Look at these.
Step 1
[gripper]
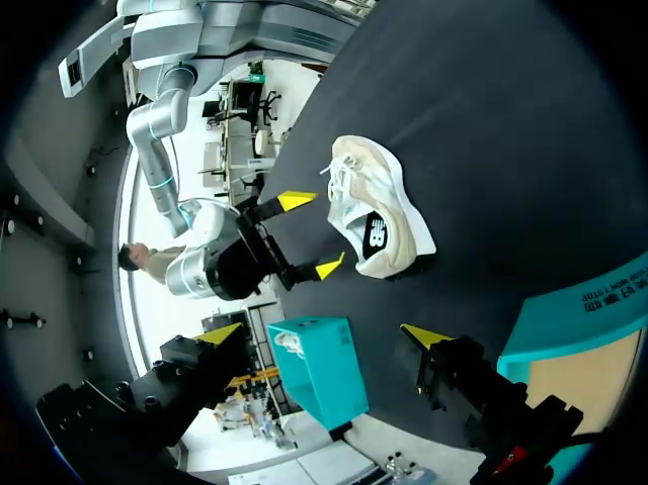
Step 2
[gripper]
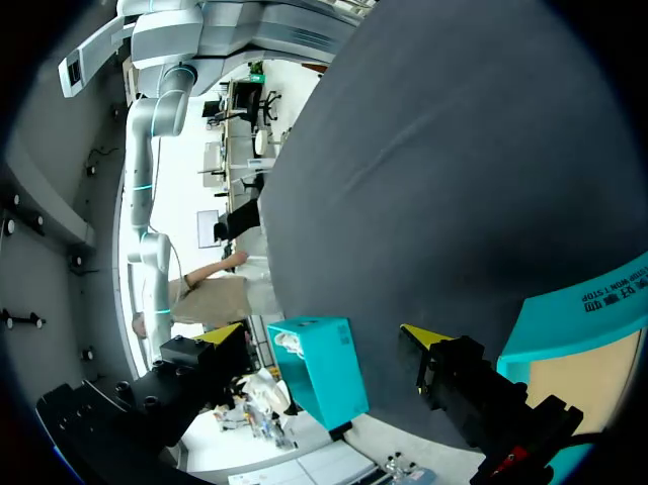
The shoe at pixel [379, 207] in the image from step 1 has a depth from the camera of 1.0 feet.
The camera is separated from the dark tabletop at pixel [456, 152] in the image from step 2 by 0.8 feet.
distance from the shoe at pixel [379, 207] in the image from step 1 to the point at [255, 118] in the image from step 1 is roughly 12.0 feet
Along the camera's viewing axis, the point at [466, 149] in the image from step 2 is 0.7 feet out.
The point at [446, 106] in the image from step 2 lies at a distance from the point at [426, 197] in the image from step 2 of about 0.5 feet.
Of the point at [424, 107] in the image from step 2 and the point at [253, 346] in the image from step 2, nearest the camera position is the point at [424, 107] in the image from step 2.
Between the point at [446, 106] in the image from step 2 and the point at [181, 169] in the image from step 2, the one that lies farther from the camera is the point at [181, 169] in the image from step 2.
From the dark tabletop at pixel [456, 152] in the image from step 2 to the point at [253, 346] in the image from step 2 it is 9.6 feet.
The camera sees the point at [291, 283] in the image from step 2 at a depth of 2.8 feet.
